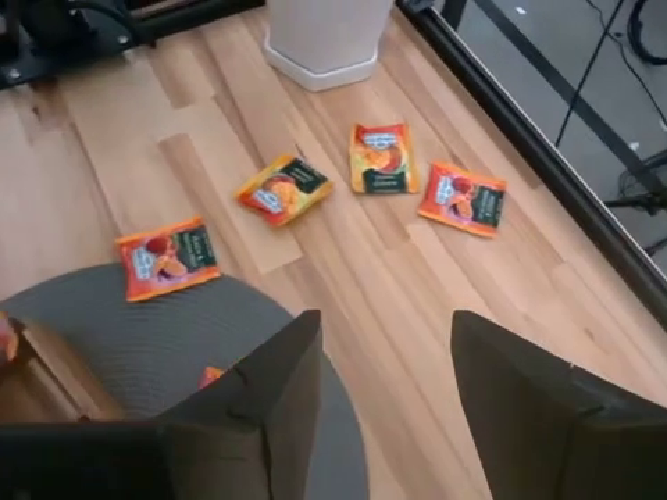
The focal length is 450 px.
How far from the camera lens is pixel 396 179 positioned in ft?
1.452

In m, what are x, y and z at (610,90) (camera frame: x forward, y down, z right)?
(1.604, -0.583, 1.016)

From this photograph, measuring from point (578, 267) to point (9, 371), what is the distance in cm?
48.4

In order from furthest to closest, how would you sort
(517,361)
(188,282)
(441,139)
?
1. (441,139)
2. (188,282)
3. (517,361)

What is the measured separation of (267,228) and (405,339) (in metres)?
0.159

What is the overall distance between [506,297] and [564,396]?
35.8cm

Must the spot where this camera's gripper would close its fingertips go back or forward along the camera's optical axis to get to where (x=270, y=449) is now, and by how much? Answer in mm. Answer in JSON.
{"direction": "back", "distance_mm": 50}

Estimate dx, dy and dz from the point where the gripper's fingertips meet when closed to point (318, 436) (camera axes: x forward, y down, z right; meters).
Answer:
(0.236, 0.124, -0.025)

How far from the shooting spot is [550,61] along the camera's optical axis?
1656 millimetres

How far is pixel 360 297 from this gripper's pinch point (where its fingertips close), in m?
0.287

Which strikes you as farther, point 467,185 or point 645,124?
point 645,124

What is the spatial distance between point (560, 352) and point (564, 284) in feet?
0.213

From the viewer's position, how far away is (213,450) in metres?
0.040

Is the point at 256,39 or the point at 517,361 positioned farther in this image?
the point at 256,39

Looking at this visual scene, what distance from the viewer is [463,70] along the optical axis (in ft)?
1.614

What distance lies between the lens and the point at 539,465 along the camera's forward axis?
0.223ft

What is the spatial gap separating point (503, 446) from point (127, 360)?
1.140ft

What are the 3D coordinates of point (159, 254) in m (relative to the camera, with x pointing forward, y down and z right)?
(0.394, 0.004, -0.151)

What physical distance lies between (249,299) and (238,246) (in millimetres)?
52

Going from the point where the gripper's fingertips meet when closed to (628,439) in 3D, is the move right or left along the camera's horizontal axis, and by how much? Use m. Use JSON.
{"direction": "right", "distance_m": 0.020}

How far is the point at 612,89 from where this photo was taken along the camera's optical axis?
1.607 m

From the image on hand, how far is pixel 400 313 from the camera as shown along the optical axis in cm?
39.0

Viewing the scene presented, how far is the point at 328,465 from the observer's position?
1.106 feet

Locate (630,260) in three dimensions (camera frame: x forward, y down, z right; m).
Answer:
(0.403, 0.010, 0.274)

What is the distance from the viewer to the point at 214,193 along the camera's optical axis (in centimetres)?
42.9

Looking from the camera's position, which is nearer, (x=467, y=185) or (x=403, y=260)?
(x=403, y=260)

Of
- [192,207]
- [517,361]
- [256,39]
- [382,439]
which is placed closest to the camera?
[517,361]
